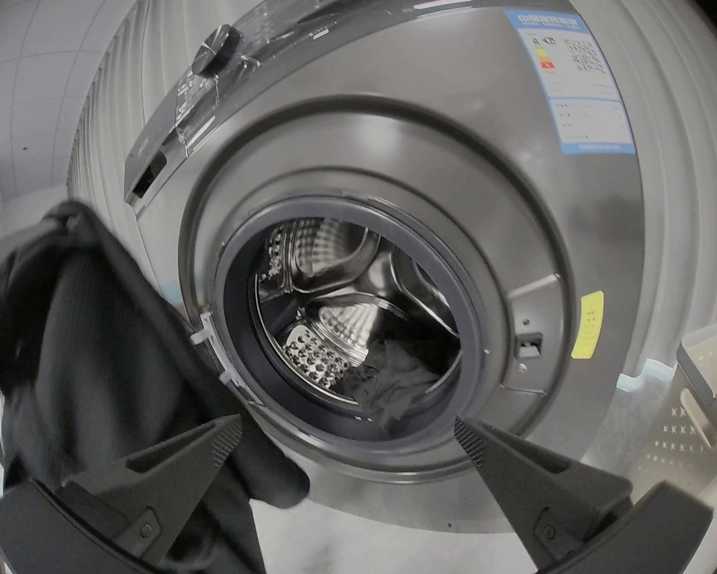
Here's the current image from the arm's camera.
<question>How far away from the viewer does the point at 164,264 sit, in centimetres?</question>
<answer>about 28.4 centimetres</answer>
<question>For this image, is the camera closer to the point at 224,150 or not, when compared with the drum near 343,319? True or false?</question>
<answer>true</answer>
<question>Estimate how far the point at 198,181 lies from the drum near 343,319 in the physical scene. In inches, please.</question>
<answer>about 17.5 inches</answer>
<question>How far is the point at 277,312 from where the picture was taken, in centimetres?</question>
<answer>about 48.0 centimetres</answer>
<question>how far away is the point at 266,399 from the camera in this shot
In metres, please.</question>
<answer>about 0.308 metres</answer>
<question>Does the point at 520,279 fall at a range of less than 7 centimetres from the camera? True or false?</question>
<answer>false</answer>
